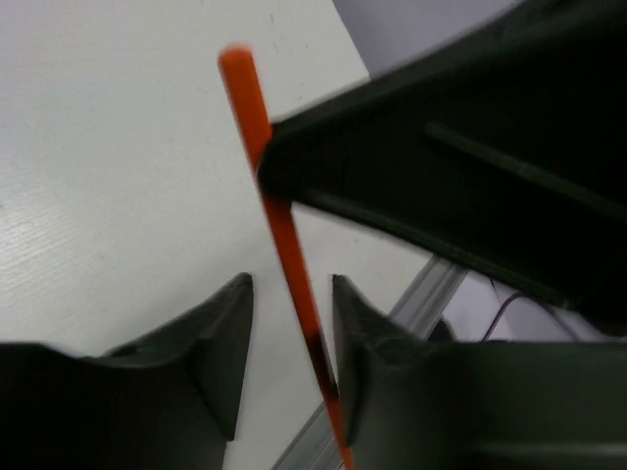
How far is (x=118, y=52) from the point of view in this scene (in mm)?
334

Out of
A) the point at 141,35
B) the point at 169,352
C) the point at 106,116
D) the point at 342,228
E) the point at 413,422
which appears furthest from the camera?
the point at 342,228

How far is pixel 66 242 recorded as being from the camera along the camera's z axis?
0.274 meters

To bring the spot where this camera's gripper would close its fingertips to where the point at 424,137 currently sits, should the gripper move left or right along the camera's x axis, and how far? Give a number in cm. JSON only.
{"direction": "right", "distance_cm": 2.9}

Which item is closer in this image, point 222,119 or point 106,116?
point 106,116

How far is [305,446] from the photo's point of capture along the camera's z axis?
377mm

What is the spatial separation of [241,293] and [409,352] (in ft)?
0.207

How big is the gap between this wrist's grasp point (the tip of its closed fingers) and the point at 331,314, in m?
0.300

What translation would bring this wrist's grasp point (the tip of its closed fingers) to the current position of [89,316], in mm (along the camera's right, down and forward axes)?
(-150, 39, 124)

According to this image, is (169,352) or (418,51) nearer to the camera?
(169,352)

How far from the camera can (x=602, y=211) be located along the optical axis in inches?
3.15

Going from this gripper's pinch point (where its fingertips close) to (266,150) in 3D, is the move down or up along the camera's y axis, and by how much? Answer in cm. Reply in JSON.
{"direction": "up", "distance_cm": 3.5}

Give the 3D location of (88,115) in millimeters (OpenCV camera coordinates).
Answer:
(-174, -99, 305)

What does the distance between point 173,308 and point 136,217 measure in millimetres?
81

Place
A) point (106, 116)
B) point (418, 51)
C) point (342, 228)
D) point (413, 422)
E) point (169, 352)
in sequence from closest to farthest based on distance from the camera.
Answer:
point (413, 422), point (169, 352), point (106, 116), point (342, 228), point (418, 51)

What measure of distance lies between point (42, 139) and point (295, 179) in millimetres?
282

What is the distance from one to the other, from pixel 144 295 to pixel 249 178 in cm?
16.1

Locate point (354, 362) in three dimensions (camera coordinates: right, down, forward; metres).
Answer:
(0.010, 0.025, 0.078)

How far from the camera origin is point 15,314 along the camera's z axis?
0.803ft

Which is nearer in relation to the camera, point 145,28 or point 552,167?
point 552,167

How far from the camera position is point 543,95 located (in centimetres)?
7.3

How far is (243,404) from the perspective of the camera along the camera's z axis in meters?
0.339

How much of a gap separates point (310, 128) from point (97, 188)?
0.904ft

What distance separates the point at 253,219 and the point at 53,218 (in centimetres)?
17.6

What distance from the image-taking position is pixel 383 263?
528 mm

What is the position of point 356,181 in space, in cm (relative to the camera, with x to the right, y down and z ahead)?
(1.1, -1.2, 8.2)

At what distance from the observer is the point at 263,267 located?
388mm
